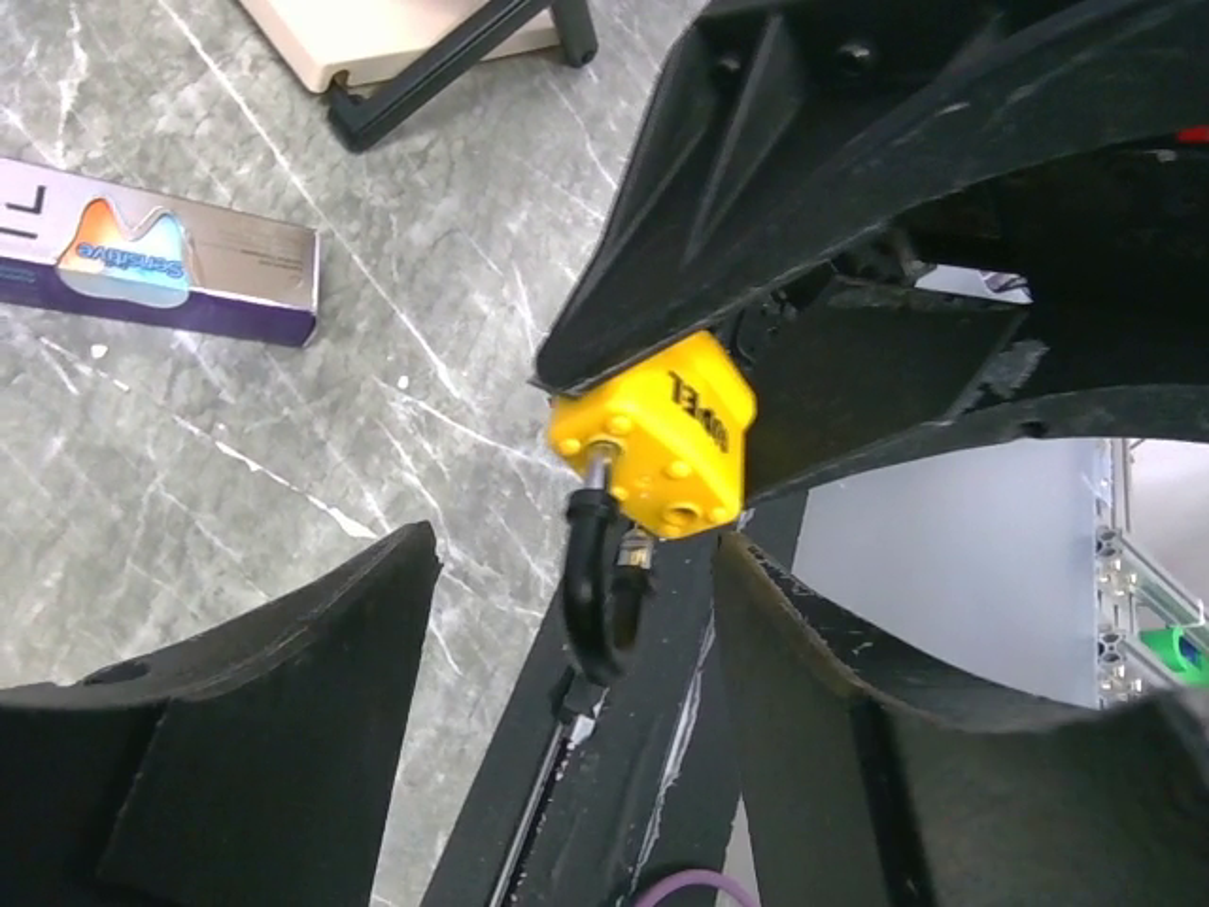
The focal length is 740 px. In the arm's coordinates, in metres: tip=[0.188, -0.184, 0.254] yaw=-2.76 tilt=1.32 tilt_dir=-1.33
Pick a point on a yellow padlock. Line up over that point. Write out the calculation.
Yellow padlock: pixel (677, 414)
Spot straight below the gripper: (572, 546)
Gap right in the image ≈ 0.012 m
Gap up in the image ≈ 0.023 m
Image right, in the arm's axes = (cos(yaw), sin(yaw)) = (cos(-2.76), sin(-2.76)) = (-0.928, -0.372)
Image up, in the arm's axes = (-sin(yaw), cos(yaw)) = (0.372, -0.928)
Move = gap right · image right + gap up · image up = 0.012 · (-0.928, -0.372) + 0.023 · (0.372, -0.928) = (-0.003, -0.026) m
New position = tip + move = (0.188, -0.184) + (-0.003, -0.026) = (0.185, -0.210) m
Distance to move = √((-0.003)² + (-0.026)²) = 0.026 m
Lined up to begin with (within 0.02 m)? 0.026 ≥ 0.02, so no
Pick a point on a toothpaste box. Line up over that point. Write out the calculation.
Toothpaste box: pixel (89, 246)
Spot straight below the gripper: (572, 546)
Gap right in the image ≈ -0.134 m
Gap up in the image ≈ 0.161 m
Image right, in the arm's axes = (cos(yaw), sin(yaw)) = (cos(-2.76), sin(-2.76)) = (-0.928, -0.372)
Image up, in the arm's axes = (-sin(yaw), cos(yaw)) = (0.372, -0.928)
Move = gap right · image right + gap up · image up = -0.134 · (-0.928, -0.372) + 0.161 · (0.372, -0.928) = (0.184, -0.100) m
New position = tip + move = (0.188, -0.184) + (0.184, -0.100) = (0.372, -0.284) m
Distance to move = √(0.184² + (-0.100)²) = 0.209 m
Lined up to begin with (within 0.02 m)? 0.209 ≥ 0.02, so no
